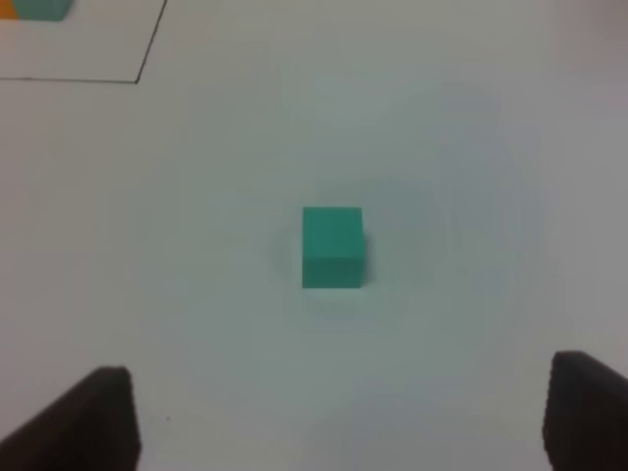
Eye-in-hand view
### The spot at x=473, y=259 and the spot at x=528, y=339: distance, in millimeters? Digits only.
67

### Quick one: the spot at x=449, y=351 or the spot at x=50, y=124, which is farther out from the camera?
spot at x=50, y=124

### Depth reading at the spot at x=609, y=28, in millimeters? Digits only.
608

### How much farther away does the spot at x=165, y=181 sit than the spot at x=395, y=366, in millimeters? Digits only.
86

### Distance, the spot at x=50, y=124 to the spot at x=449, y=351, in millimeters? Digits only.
361

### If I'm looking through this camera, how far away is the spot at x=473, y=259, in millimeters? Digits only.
427

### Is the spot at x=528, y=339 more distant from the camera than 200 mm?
Yes

